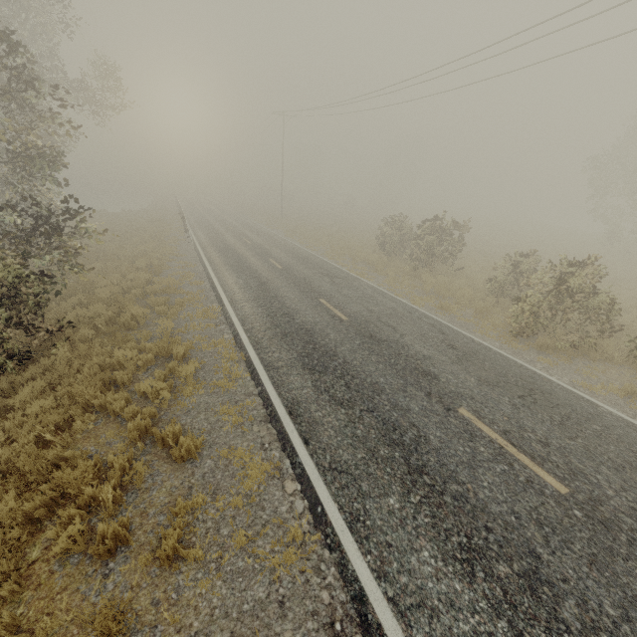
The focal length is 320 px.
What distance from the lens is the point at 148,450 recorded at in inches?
231

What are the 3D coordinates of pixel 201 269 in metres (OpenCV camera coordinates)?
(-6.36, -2.68, 17.31)

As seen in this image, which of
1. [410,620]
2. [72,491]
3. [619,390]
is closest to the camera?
[410,620]

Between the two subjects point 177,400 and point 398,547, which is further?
point 177,400

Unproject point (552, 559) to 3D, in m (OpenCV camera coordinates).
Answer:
(3.10, 3.20, 4.22)

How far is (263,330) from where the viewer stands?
10.3 metres

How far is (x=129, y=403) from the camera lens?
277 inches

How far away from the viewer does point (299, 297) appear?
13250mm

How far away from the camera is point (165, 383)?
23.5ft

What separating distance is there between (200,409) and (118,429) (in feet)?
5.04

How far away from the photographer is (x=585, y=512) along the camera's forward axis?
16.0 feet

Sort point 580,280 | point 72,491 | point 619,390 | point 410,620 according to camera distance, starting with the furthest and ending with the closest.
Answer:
point 580,280 > point 619,390 > point 72,491 > point 410,620

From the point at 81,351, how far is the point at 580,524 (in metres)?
10.8

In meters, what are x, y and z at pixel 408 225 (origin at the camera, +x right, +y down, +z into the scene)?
(6.17, -6.37, 21.81)

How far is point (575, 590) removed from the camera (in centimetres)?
390

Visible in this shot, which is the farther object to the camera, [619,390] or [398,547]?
[619,390]

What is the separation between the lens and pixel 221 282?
48.9 feet

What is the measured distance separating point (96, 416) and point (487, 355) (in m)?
10.1

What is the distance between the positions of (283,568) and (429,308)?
11.6m

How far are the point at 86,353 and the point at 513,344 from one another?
13.1 metres

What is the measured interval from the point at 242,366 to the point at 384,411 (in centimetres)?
396

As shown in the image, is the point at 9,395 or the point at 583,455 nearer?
the point at 583,455
